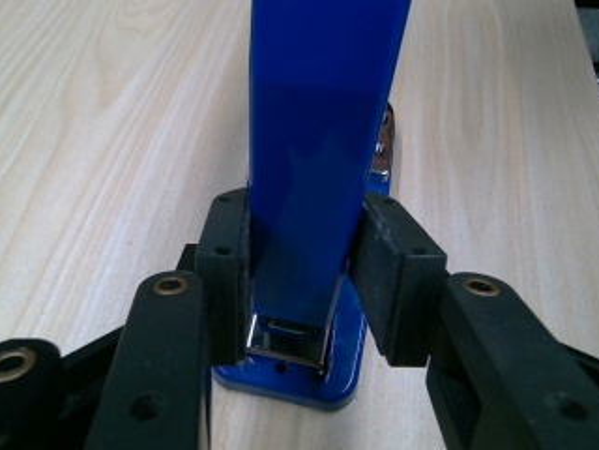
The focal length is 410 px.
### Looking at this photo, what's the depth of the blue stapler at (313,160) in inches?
3.1 inches

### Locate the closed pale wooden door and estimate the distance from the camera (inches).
No closed pale wooden door in view, so I can't say.

